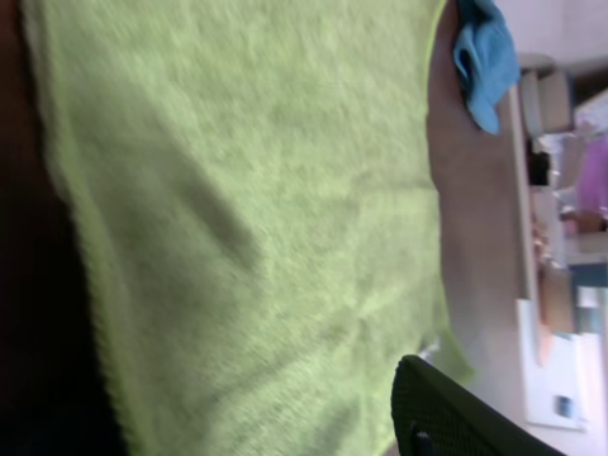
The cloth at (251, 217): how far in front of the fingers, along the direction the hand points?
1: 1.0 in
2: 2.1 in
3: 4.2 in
2
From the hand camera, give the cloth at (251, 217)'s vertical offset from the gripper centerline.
Up by 0.6 in
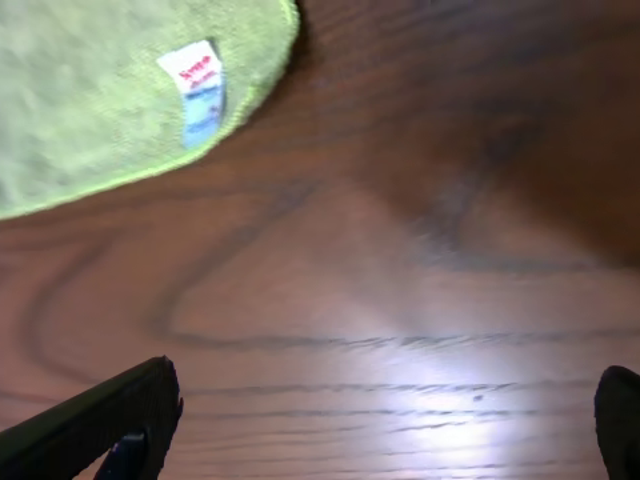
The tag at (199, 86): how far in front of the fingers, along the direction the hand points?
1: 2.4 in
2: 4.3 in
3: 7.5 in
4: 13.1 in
2
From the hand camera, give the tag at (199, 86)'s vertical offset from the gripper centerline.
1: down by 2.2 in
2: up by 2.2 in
2
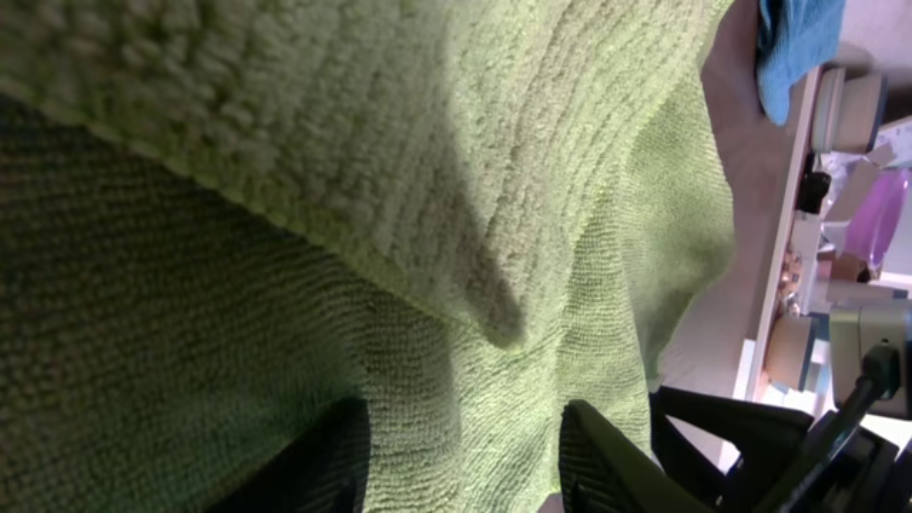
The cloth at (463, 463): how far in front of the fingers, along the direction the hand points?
0.5 in
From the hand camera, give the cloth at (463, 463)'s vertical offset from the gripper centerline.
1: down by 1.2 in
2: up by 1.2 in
1
